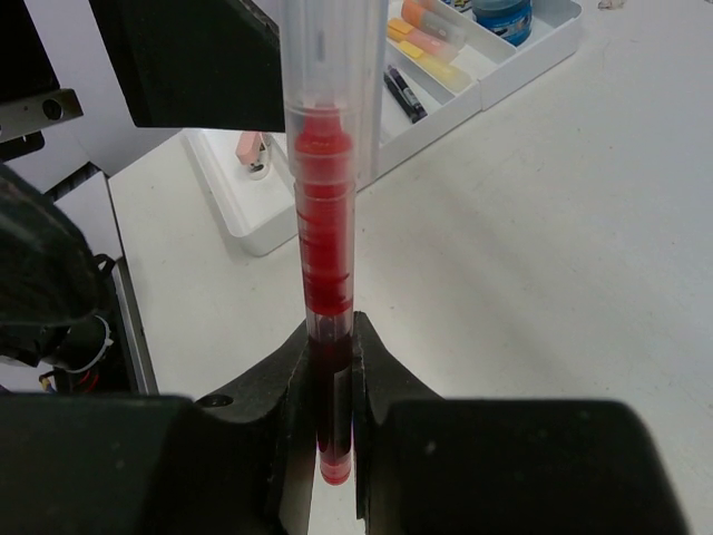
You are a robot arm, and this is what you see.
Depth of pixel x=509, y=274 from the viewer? It's 383 mm away.
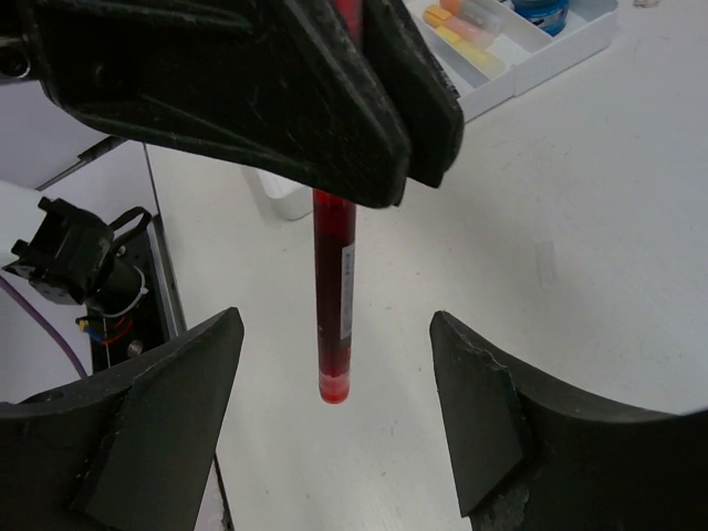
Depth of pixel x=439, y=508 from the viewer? It's 324 mm away.
